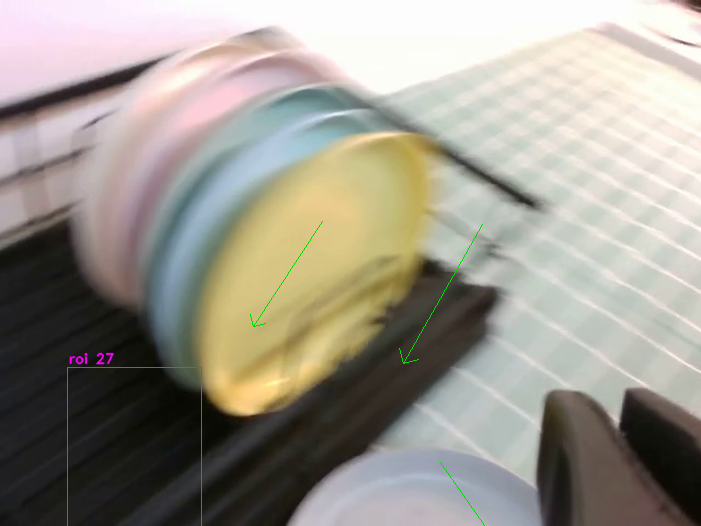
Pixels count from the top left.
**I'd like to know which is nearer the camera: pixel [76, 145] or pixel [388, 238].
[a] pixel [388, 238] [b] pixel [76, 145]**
a

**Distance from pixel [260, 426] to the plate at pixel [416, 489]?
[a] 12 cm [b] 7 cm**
a

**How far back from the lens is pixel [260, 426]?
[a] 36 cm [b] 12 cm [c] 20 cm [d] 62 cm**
a

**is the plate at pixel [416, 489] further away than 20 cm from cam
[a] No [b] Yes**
b

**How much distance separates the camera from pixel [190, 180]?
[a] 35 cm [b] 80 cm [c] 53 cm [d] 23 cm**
a

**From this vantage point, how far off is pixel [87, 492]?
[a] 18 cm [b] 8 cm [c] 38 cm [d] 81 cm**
c

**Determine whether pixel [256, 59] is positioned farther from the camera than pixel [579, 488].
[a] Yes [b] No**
a

